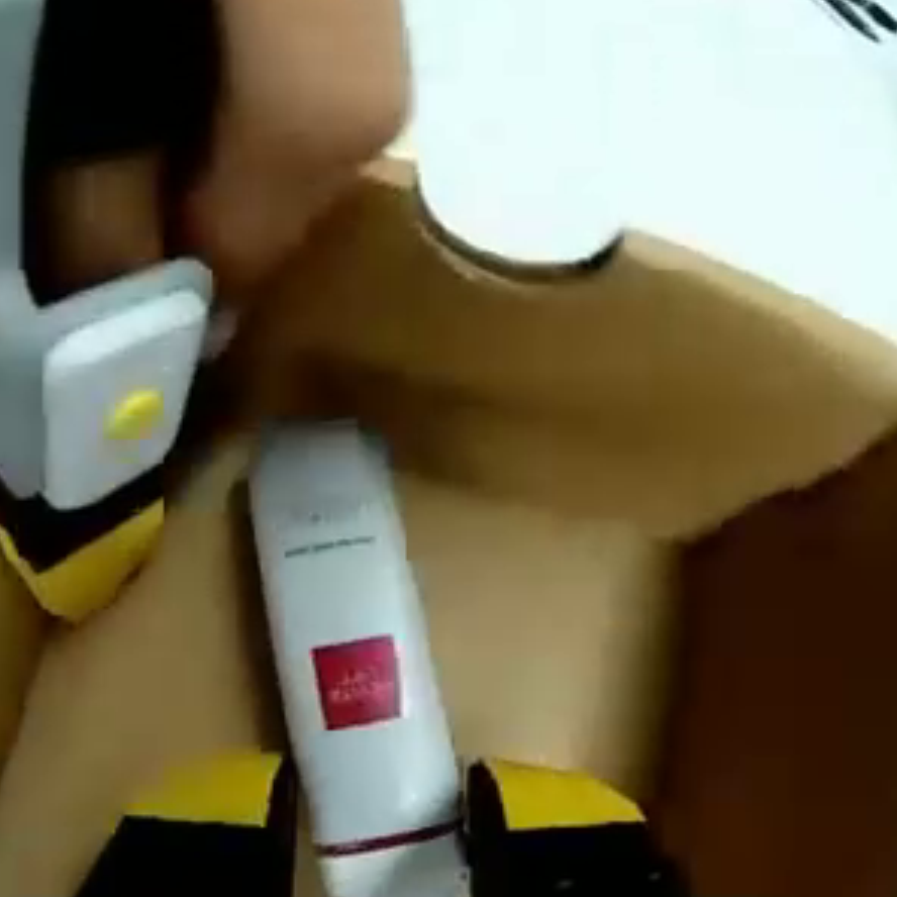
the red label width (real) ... 14 millimeters.
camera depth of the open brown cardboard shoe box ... 114 millimeters.
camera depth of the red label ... 107 millimeters.
